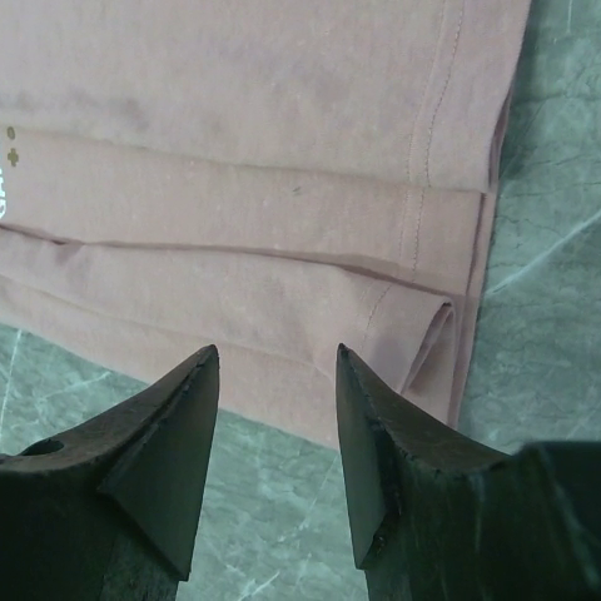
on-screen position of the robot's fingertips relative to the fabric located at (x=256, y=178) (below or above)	below
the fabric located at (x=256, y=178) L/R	left
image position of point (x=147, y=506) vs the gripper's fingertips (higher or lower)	lower
